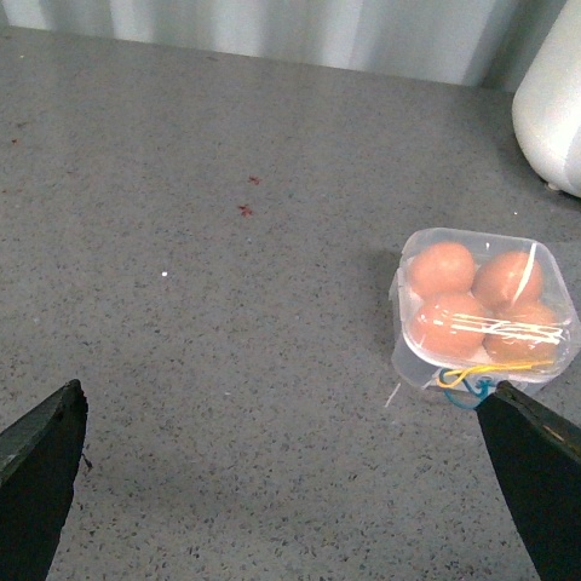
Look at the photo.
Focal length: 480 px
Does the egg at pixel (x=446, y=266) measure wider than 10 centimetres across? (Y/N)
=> N
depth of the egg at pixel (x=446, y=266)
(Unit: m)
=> 0.309 metres
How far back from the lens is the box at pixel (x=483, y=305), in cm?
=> 29.2 centimetres
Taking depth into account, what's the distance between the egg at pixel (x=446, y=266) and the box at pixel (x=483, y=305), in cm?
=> 3.4 centimetres
